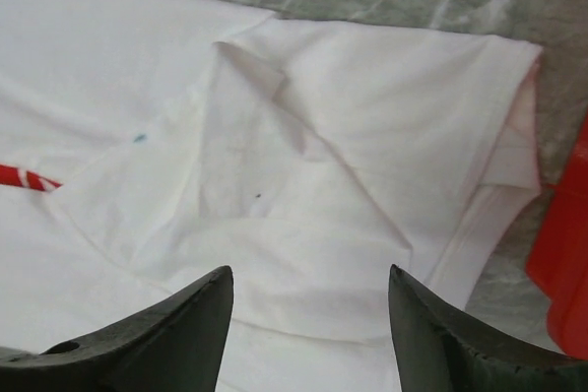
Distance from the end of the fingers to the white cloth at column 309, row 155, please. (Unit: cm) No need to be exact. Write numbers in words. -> Eleven centimetres.
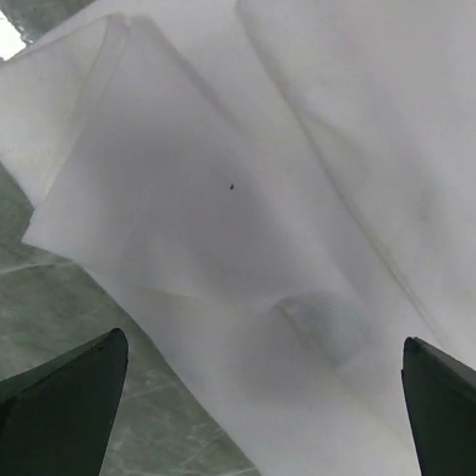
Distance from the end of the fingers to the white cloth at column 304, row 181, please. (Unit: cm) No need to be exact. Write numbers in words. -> Six centimetres.
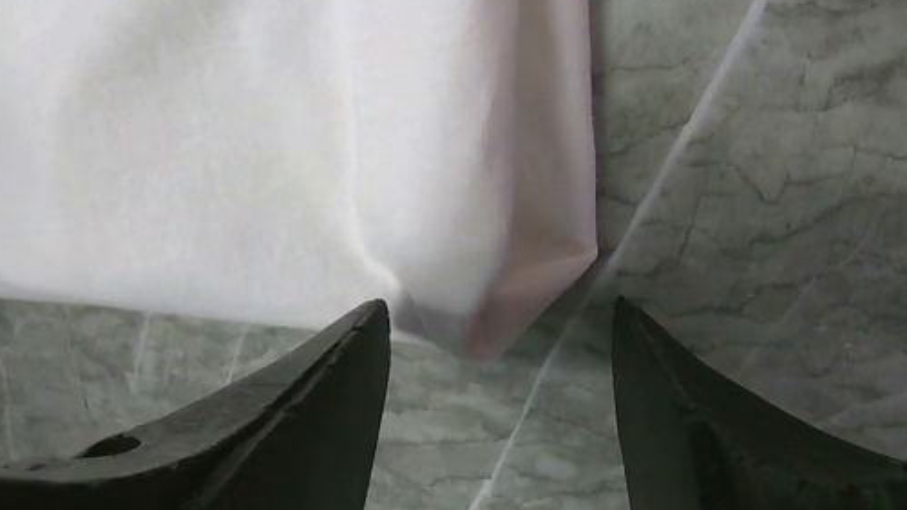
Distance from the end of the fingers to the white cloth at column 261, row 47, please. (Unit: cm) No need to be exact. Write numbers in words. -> Seven centimetres.
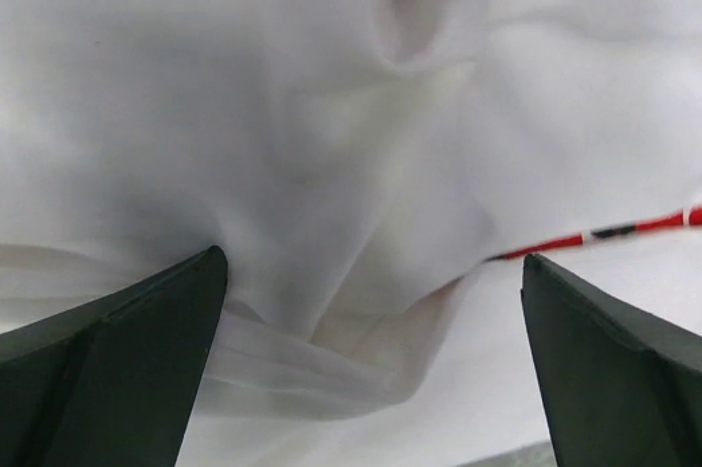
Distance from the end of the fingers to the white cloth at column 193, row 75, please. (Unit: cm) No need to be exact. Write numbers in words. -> Seven centimetres.
